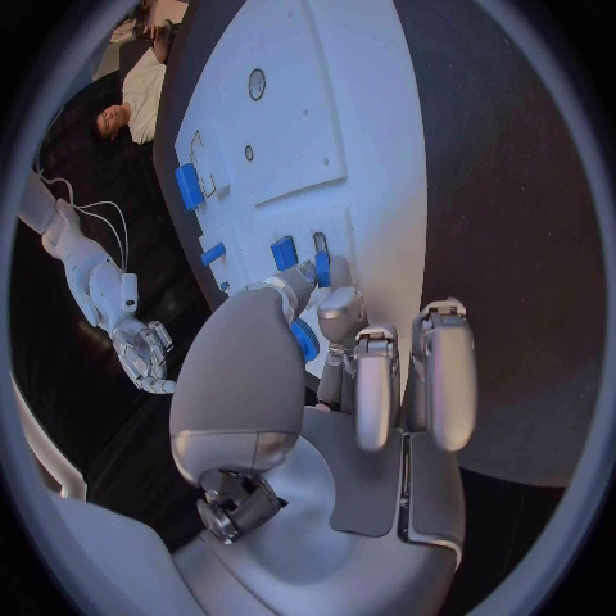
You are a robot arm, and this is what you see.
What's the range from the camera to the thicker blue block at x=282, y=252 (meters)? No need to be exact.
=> The z-distance from the camera to the thicker blue block at x=282, y=252 is 0.15 m.
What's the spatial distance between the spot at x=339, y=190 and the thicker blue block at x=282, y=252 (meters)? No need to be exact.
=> The direct distance between the spot at x=339, y=190 and the thicker blue block at x=282, y=252 works out to 0.06 m.
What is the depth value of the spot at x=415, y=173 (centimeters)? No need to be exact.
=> From where the picture was taken, the spot at x=415, y=173 is about 8 cm away.
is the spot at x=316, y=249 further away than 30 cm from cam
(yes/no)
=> no
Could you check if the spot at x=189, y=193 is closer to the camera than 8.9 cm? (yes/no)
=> no
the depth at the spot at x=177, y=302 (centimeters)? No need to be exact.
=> The camera sees the spot at x=177, y=302 at a depth of 98 cm.
